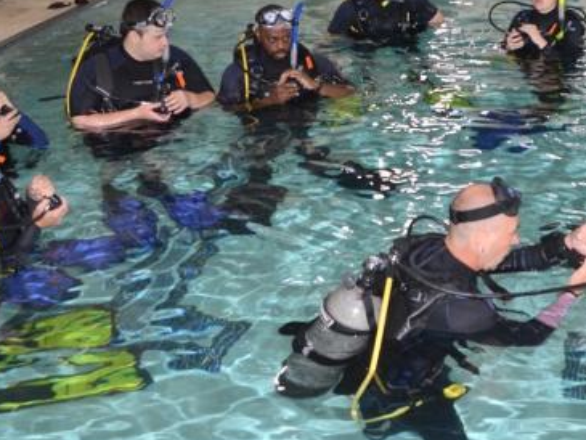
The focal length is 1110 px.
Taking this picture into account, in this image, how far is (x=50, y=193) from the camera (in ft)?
13.2

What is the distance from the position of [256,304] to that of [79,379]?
768mm

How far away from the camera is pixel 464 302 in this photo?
3.25 meters

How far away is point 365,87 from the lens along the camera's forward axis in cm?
671

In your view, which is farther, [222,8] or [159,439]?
[222,8]

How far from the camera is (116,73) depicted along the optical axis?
18.7 ft

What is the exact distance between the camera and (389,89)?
263 inches

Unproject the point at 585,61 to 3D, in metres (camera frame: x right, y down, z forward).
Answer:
(1.89, -1.02, 7.08)

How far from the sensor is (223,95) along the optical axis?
5.97m

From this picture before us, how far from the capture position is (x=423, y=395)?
3353 millimetres

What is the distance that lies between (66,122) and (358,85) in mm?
1736

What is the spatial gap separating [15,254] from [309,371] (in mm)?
1351

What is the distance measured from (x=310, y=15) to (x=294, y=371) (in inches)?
232

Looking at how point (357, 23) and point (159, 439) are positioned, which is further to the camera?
point (357, 23)

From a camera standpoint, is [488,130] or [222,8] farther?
[222,8]

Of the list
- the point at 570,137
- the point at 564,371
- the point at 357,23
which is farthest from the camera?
the point at 357,23

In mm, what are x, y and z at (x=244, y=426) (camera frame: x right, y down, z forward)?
(-143, 622, 3407)

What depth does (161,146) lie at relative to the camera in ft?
18.8

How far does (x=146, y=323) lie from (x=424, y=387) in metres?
1.13

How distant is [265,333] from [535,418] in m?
1.03

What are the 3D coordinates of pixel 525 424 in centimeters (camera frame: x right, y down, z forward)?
(70, 62, 335)

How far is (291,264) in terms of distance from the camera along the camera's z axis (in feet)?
14.6

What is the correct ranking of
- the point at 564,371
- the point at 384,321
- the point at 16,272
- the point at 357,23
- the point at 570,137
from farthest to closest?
1. the point at 357,23
2. the point at 570,137
3. the point at 16,272
4. the point at 564,371
5. the point at 384,321
